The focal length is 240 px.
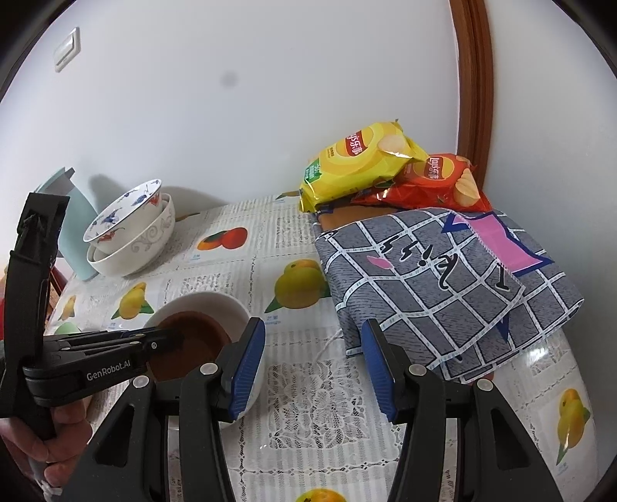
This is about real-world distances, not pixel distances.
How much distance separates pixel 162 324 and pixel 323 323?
0.149 m

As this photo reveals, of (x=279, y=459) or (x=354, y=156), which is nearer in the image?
(x=279, y=459)

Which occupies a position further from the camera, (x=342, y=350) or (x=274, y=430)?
(x=342, y=350)

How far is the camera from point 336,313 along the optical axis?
22.6 centimetres

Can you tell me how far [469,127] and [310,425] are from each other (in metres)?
0.541

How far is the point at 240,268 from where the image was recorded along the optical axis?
0.286 meters

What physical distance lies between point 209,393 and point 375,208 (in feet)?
1.063

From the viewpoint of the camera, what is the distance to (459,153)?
0.407 meters

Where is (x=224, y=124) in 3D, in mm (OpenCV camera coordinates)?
(-154, -241, 340)

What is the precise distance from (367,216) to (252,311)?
19.9 centimetres

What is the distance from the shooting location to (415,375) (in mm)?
67

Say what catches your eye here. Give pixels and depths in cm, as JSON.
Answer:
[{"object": "red chip bag", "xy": [439, 181], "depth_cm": 27.0}, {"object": "yellow chip bag", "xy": [358, 166], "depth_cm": 28.0}, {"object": "fruit-print tablecloth", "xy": [247, 266], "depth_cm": 28.7}, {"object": "folded grey checked cloth", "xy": [436, 285], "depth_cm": 19.4}]

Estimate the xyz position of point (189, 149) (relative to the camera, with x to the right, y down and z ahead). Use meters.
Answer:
(-0.227, -0.208, 0.356)

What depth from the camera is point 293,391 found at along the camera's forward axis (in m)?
0.174

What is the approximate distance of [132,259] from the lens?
27.4 centimetres

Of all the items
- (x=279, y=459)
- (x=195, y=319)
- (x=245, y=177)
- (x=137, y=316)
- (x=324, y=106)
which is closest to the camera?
(x=279, y=459)

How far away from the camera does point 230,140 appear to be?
1.186ft

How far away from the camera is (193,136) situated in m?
0.341
